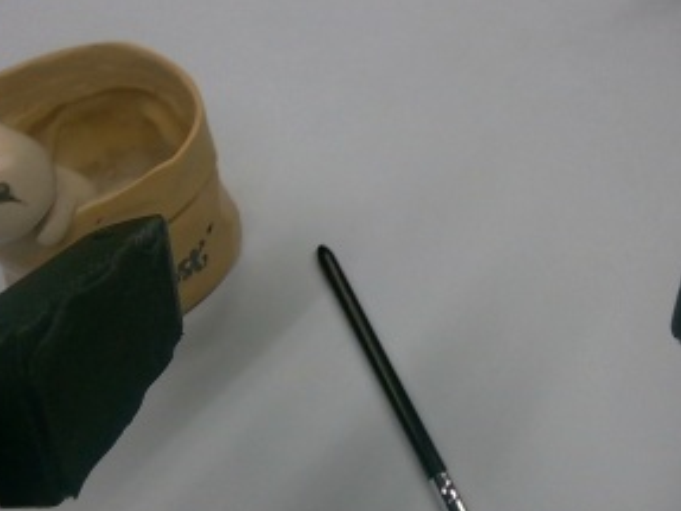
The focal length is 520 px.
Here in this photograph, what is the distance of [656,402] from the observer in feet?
0.62

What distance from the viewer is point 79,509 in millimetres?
176

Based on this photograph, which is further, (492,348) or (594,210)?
(594,210)

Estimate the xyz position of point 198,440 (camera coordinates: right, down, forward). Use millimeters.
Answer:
(-50, 66, 187)

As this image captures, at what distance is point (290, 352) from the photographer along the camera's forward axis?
20.3 centimetres

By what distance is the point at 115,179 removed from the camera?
8.65 inches

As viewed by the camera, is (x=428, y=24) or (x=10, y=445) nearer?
(x=10, y=445)

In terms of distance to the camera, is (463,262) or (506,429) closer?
(506,429)

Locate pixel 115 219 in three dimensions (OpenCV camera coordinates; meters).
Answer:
(-0.062, -0.010, 0.149)

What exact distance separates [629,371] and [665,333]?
2.6cm

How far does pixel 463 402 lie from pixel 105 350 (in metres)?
0.15

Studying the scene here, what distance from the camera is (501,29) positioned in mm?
306

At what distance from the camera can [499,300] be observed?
0.696 ft

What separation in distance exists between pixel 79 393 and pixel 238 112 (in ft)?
0.73

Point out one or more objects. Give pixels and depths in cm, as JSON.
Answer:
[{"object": "cup", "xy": [124, 150], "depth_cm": 21.0}, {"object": "brush", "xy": [387, 383], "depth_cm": 19.3}]

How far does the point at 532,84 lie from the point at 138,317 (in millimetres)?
267

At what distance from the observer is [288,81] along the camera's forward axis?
28.2 centimetres

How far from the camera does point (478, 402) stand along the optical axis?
19.0cm
